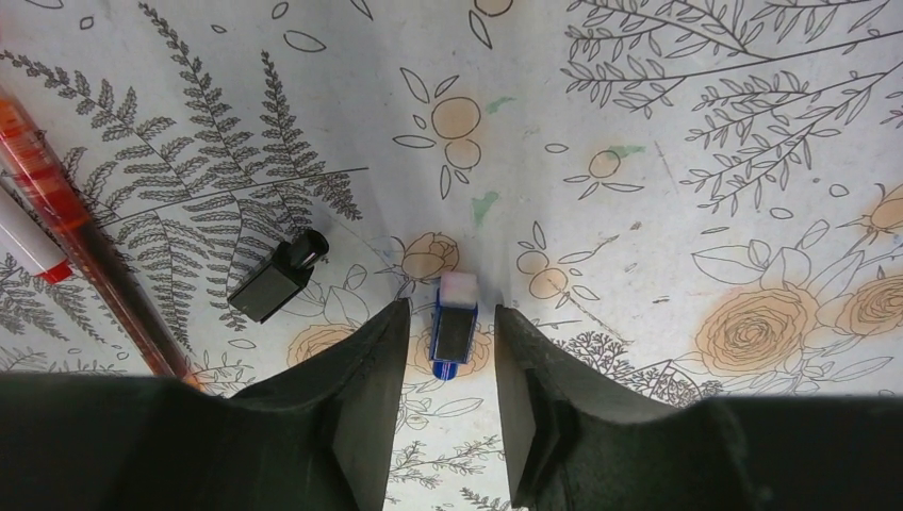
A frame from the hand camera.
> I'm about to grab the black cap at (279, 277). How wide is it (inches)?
0.5 inches.
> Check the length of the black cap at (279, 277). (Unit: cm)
3.5 centimetres.
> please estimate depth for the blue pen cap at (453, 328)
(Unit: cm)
14.8 centimetres.
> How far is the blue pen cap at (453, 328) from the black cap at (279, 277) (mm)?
55 millimetres.
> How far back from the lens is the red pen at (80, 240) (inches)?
5.2 inches.
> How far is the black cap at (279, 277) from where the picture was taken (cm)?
13.2 centimetres.
